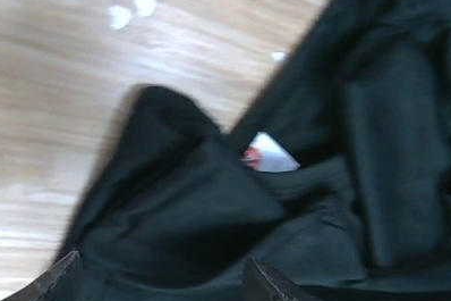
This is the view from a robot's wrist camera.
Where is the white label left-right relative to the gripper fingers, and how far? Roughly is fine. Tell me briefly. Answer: That's 46 mm to the right.
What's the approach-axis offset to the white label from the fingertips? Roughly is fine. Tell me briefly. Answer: Close to 74 mm.
